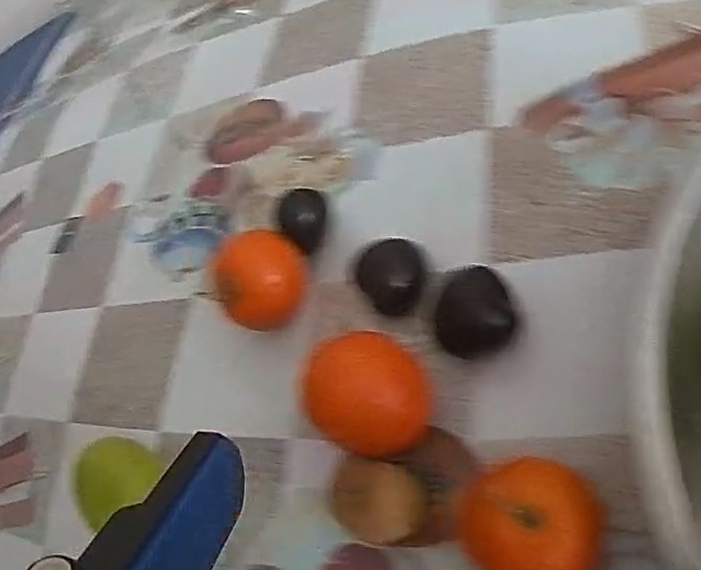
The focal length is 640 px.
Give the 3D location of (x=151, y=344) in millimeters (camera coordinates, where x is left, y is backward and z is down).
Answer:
(92, -281, 27)

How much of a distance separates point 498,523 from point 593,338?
0.229ft

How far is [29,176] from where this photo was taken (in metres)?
0.432

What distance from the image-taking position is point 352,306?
236mm

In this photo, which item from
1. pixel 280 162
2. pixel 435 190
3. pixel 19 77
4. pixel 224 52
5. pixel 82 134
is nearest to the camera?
pixel 435 190

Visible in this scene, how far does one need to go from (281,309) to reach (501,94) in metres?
0.124

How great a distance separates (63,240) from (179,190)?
0.321 ft

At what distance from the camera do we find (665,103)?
0.691 feet

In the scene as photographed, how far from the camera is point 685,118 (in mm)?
203

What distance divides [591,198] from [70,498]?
0.838ft

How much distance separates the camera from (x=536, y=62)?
0.249 m

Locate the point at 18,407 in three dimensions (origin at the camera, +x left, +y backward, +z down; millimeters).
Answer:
(185, -313, 66)

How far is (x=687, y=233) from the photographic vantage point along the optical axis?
0.505 ft

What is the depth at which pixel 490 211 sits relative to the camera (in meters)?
0.226

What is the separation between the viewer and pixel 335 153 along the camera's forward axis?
280 millimetres

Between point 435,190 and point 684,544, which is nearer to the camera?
point 684,544

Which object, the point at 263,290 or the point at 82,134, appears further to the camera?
the point at 82,134

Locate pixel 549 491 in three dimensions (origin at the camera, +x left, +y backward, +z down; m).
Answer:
(-0.047, -0.145, 0.051)

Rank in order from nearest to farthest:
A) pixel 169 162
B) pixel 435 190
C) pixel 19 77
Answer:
pixel 435 190 → pixel 169 162 → pixel 19 77

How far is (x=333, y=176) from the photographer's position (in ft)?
0.899

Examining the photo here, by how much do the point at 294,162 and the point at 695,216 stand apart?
0.608 feet

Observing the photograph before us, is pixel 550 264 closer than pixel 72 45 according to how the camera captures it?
Yes

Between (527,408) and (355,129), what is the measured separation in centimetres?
15.3
